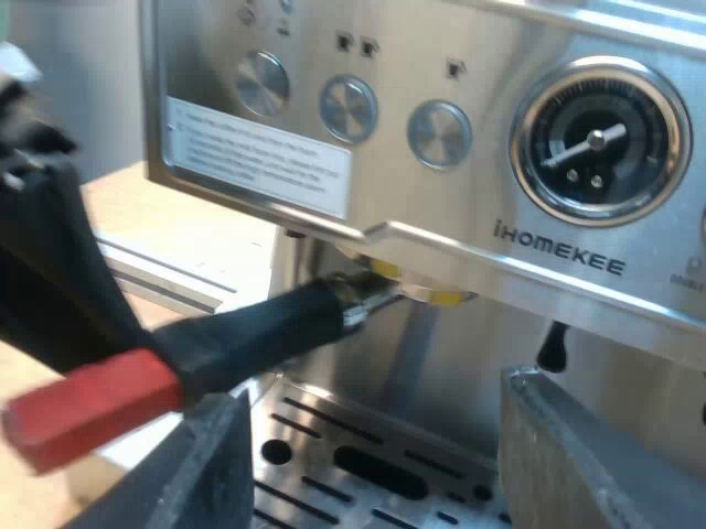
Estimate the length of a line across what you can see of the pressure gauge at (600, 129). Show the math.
Actual size ≈ 4.7 cm
Edge pixels: (600, 56), (600, 225)
Apparent size = 225 - 56 = 169 px
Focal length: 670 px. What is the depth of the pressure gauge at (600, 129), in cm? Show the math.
Depth = focal length * actual size / apparent size = 670 * 4.7 / 169 = 18.6 cm
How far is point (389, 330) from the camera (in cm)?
38.0
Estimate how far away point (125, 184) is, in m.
0.744
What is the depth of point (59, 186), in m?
0.208
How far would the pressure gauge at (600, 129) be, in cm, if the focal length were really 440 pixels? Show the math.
Depth = focal length * actual size / apparent size = 440 * 4.7 / 169 = 12.2 cm
